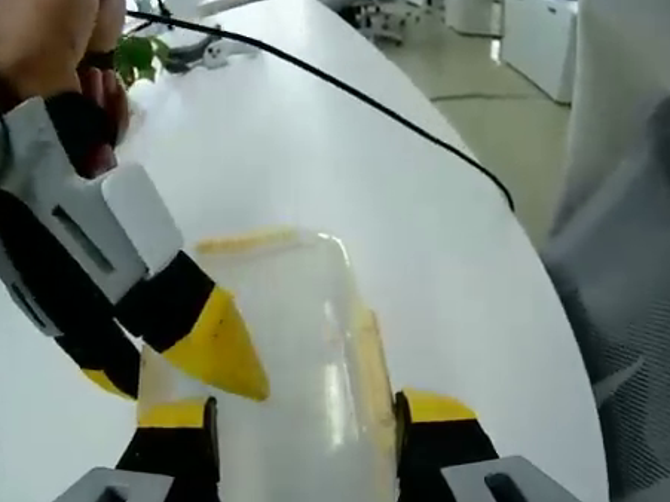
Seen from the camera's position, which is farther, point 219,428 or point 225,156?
point 225,156

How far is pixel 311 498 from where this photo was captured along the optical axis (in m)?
0.145

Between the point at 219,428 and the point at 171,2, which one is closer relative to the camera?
the point at 219,428

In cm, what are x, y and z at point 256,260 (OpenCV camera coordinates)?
(-6.3, 0.8, 24.8)

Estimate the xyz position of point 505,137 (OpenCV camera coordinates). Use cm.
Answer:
(102.5, -66.2, 158.5)

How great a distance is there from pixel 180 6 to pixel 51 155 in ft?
16.066

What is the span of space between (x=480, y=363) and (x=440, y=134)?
0.250 m

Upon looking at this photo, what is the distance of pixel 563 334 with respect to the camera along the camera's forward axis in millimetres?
184

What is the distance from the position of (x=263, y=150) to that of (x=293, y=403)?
0.887ft

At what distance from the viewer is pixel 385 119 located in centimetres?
35.5

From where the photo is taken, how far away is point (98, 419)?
0.569ft

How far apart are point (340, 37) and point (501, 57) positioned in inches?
105.94

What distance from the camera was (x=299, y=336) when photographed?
209 mm

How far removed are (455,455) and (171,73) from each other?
2.834ft

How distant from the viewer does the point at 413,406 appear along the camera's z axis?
87 mm

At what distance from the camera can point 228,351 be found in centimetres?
9.7

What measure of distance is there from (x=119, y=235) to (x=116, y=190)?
1.2 centimetres

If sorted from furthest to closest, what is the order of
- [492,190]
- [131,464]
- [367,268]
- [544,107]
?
[544,107] → [492,190] → [367,268] → [131,464]

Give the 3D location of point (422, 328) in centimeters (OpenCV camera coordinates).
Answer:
(6.0, 5.2, 20.4)

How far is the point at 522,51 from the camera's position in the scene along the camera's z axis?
1.921m

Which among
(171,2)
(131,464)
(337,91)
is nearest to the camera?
(131,464)

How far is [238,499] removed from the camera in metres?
0.144

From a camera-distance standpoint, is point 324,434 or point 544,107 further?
point 544,107
